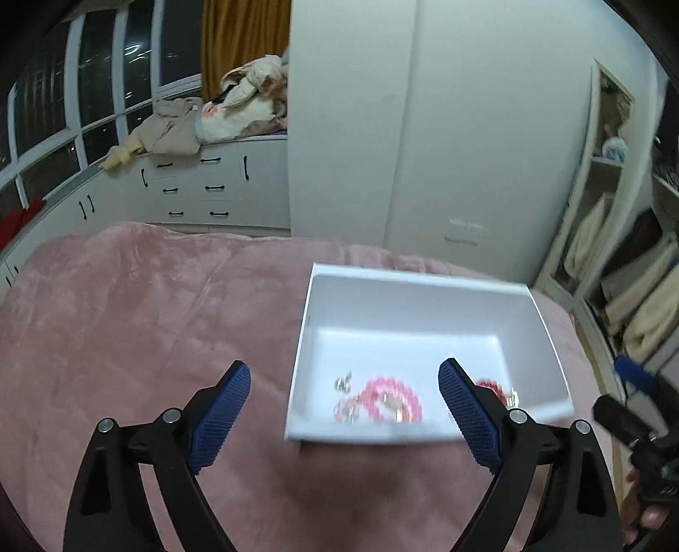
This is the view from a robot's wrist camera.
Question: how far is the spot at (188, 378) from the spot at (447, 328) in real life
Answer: 350 mm.

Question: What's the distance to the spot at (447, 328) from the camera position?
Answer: 335 mm.

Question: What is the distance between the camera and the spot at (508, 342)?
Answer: 319 mm.

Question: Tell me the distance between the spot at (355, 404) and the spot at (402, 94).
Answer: 831 mm.

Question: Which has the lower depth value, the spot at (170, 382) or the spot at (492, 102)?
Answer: The spot at (170, 382).

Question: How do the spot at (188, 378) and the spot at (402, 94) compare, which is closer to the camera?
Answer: The spot at (188, 378).

